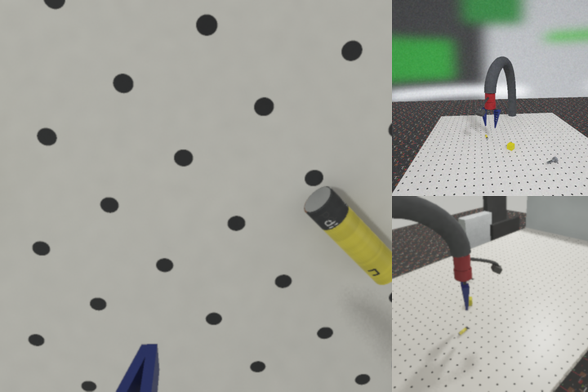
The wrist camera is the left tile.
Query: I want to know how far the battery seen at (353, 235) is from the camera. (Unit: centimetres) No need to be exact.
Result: ~25 centimetres
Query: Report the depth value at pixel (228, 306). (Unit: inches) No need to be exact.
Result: ~11 inches
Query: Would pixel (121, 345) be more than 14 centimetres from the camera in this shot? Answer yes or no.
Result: yes
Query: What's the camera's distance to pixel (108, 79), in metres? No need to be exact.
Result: ~0.23 metres
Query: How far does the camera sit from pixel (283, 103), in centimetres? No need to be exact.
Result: ~24 centimetres
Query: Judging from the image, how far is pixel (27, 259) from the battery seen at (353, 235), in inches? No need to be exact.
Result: ~6 inches
